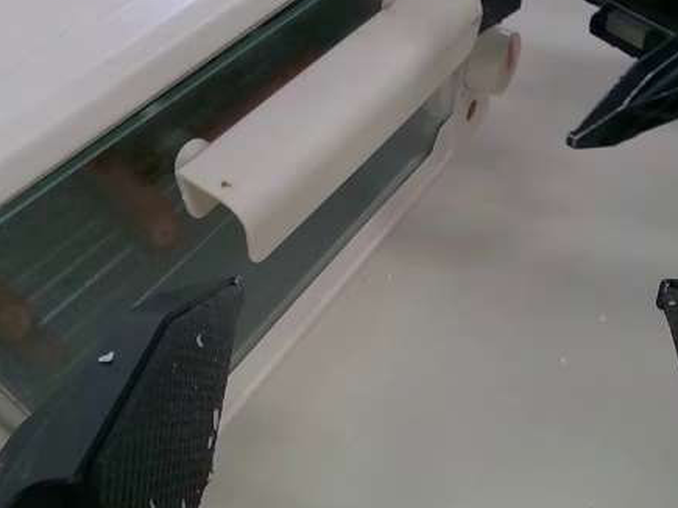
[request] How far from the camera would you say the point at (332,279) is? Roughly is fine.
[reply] 29 cm
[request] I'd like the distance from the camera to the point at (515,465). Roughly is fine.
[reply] 26 cm
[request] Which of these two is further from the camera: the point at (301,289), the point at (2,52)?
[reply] the point at (301,289)
